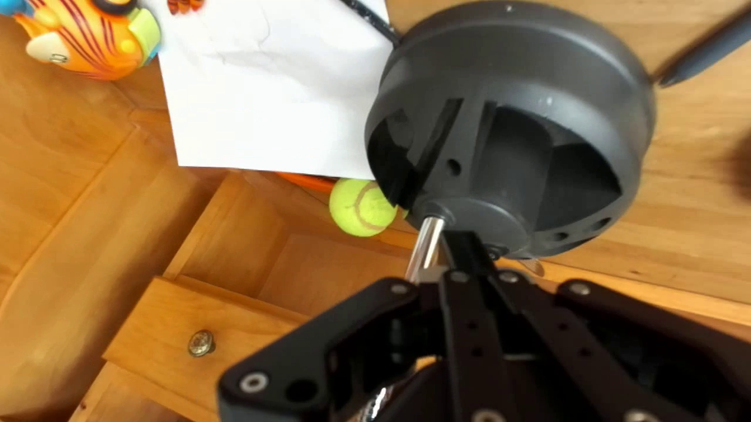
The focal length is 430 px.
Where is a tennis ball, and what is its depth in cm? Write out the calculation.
Pixel: (362, 208)
Edges: (337, 181), (380, 232)
Size in pixels = √((380 - 337)² + (232 - 181)²) = 67 px
Physical size ≈ 6.1 cm
Distance from the camera = focal length · physical size / size in pixels = 430 · 6.1 / 67 = 39.1 cm
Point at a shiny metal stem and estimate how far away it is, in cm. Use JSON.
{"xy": [427, 244], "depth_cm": 23.8}
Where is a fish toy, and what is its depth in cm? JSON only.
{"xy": [94, 36], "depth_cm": 30.2}
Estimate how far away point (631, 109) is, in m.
0.212
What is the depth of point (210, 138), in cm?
39.1
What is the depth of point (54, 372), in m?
0.448
